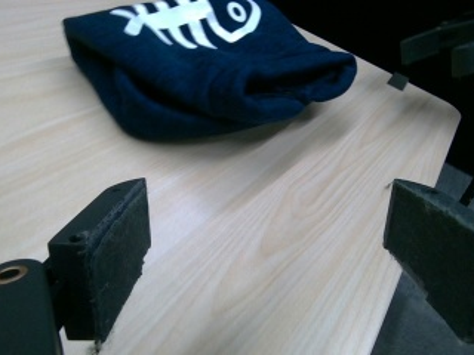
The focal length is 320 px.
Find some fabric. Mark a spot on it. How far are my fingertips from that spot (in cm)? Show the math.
Where the fingertips would meet: pixel (269, 196), depth: about 11.2 cm
Fabric: pixel (202, 68), depth: about 20.8 cm
Forward = object depth - fingertip depth = 20.8 - 11.2 = 9.6 cm
Right of the fingertips: about -3.4 cm
Down from the fingertips: about -7.7 cm
Straight-line distance = sqrt(forward^2 + right^2 + down^2) = sqrt(9.6^2 + (-3.4)^2 + (-7.7)^2) = 12.8 cm
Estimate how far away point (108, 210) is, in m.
0.074
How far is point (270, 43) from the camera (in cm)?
26.8
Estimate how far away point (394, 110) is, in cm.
34.2
